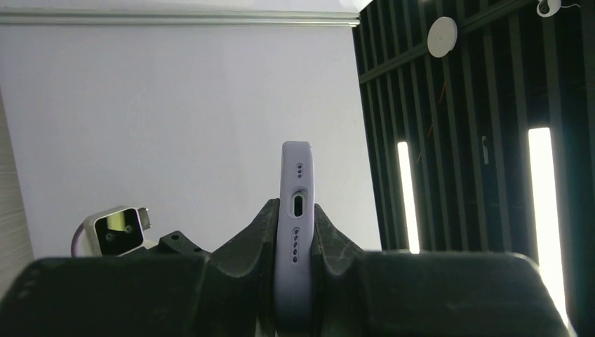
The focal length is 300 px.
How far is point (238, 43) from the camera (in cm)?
84.9
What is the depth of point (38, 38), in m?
0.691
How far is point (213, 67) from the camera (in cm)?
82.7
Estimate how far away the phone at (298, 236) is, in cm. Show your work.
Physical size ≈ 1.1 cm
Edges: (277, 236), (313, 237)
Size in pixels = √((313 - 277)² + (237 - 236)²) = 36 px
Depth = focal length × physical size / size in pixels = 300 × 1.1 / 36 = 9.2 cm
